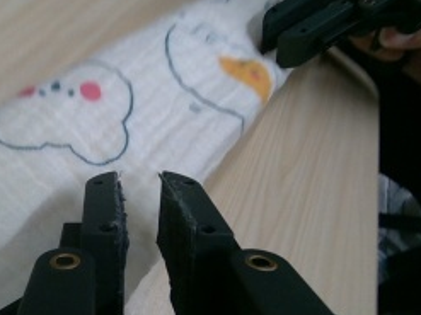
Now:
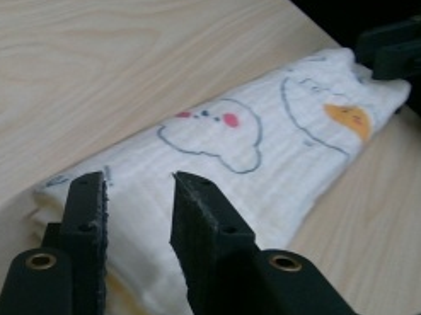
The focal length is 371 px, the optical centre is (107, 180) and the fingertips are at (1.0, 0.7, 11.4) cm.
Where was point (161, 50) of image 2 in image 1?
[18, 5]
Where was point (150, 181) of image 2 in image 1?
out of view
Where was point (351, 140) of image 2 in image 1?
[248, 99]
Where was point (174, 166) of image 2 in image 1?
[0, 170]
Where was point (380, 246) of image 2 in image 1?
[297, 204]
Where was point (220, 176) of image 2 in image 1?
[72, 173]
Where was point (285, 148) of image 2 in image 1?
[164, 120]
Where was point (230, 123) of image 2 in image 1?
[90, 96]
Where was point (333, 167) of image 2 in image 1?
[224, 137]
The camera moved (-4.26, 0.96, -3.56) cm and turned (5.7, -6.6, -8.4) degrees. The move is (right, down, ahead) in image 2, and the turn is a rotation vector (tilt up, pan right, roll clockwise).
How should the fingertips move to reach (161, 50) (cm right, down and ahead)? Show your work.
Match in image 1: (18, 5)
Lens distortion: small
With the camera's turn undone = (18, 5) rotated by (-5.7, 6.6, 8.4) degrees = (87, 43)
Disparity in x = 87 − 161 = -74 px
Pixels from centre = 87 − 107 = -20 px
Depth = (focal length × move right − pixels from centre × move ahead) ÷ disparity = (371 × (-4.26) − (-20) × (-3.56)) ÷ (-74) = (-1580.46 − 71.2) ÷ (-74) = -1651.66 ÷ (-74) = 22.3 cm
Right of the camera = (x − centre x) × depth ÷ focal length = (161 − 107) × 22.3 ÷ 371 = 3.2 cm
Down from the camera = (y − centre y) × depth ÷ focal length = (50 − 180) × 22.3 ÷ 371 = -7.8 cm
Offset = (right, down, depth) − fingertips = (3.2, -7.8, 22.3) − (1.0, 0.7, 11.4) = (2.2, -8.5, 10.9) cm
Would the fingertips close on that exact spot? no
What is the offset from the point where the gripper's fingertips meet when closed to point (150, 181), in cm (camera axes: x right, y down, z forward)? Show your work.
Match in image 1: out of view, so can't triangulate
Depth by eye ≈ 12.0 cm
Right of the camera = (x − centre x) × depth ÷ focal length = (150 − 107) × 12.0 ÷ 371 = 1.4 cm
Down from the camera = (y − centre y) × depth ÷ focal length = (181 − 180) × 12.0 ÷ 371 = 0.0 cm
Offset = (right, down, depth) − fingertips = (1.4, 0.0, 12.0) − (1.0, 0.7, 11.4) = (0.4, -0.7, 0.6) cm
Would the fingertips close on that exact spot? maybe
